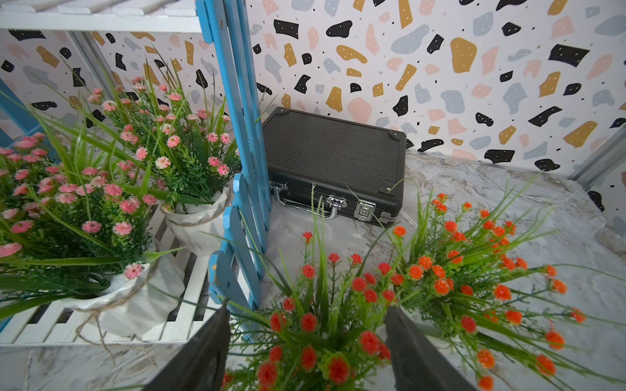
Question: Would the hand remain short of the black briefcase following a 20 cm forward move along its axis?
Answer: yes

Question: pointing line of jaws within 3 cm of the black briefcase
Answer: no

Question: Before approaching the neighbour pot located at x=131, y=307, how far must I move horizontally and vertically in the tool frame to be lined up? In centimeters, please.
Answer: left 17.4 cm, down 10.0 cm

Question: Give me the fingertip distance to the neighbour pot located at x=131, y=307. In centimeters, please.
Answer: 21.6 cm

